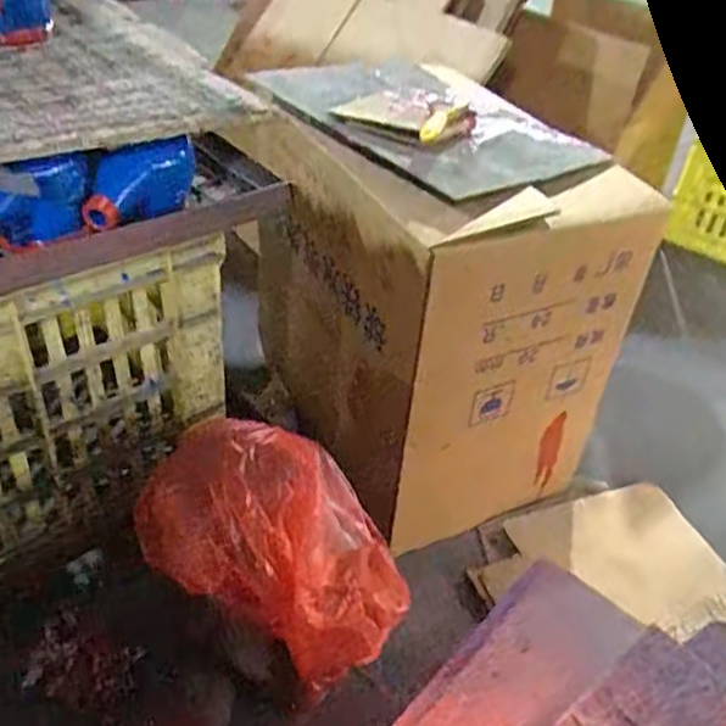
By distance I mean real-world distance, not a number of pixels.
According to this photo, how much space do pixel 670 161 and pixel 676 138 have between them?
5.7 centimetres

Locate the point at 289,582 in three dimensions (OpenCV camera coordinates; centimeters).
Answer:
(-6.0, 18.0, 60.1)

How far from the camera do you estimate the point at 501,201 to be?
733 millimetres

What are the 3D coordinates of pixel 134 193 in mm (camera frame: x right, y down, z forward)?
(-217, -161, 696)

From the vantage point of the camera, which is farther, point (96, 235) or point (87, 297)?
point (87, 297)

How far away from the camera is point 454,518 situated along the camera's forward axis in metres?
0.977

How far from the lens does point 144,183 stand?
686 millimetres

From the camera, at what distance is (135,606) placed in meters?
0.817

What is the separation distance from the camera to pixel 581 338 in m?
0.847

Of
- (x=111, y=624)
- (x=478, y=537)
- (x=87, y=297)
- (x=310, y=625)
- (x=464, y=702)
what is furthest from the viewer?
(x=478, y=537)

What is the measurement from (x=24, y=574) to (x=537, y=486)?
2.134 feet

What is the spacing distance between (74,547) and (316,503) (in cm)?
31.9

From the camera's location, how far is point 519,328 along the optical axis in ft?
2.553

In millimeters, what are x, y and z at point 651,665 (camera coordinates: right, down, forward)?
(191, 200, 486)

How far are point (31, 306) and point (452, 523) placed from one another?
1.988ft

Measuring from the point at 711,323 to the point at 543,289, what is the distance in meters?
0.912

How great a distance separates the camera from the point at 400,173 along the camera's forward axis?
791 millimetres

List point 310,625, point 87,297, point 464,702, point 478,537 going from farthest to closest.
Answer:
point 478,537
point 87,297
point 310,625
point 464,702

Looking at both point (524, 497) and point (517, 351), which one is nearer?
point (517, 351)

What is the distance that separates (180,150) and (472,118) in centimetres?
39.0

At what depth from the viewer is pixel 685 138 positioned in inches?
68.56

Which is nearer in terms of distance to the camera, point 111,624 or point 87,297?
point 87,297

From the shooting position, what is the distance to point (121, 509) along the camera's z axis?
2.685 feet
